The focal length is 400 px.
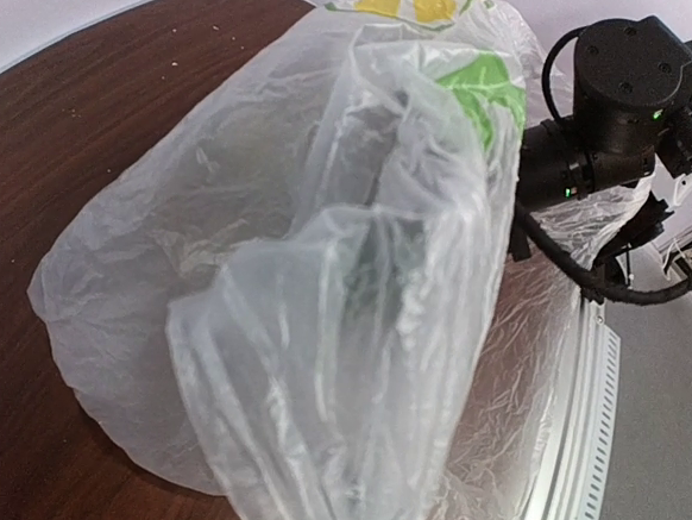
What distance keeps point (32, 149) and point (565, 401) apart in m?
0.59

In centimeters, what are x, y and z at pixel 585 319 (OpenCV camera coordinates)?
(30.3, 7.2, 44.1)

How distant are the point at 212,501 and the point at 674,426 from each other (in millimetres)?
615

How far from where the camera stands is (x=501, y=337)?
14.69 inches

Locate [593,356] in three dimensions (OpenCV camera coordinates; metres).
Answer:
(0.302, 0.114, 0.413)

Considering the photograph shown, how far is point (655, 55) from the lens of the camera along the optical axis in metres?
0.14

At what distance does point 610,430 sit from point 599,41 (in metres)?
0.41

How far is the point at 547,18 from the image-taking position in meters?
0.51

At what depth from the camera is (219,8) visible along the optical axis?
0.51 m

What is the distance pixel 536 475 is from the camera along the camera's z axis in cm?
30.5

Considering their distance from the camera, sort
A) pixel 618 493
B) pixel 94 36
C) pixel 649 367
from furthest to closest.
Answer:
1. pixel 649 367
2. pixel 94 36
3. pixel 618 493

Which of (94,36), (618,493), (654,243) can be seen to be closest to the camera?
(618,493)

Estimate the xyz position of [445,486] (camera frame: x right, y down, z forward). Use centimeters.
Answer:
(7.8, 17.7, 27.4)

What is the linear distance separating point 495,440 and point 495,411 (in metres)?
0.03

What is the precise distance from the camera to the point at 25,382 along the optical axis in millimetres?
203

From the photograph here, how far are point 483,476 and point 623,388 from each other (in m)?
0.27

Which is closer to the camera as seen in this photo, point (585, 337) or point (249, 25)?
point (585, 337)

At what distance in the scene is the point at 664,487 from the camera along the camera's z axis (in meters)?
0.35

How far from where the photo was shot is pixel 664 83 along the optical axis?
5.36 inches

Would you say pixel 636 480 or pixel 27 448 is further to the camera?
pixel 636 480

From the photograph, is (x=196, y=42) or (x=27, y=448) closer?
(x=27, y=448)

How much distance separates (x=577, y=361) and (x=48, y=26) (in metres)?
0.78

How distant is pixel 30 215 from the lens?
0.26 metres
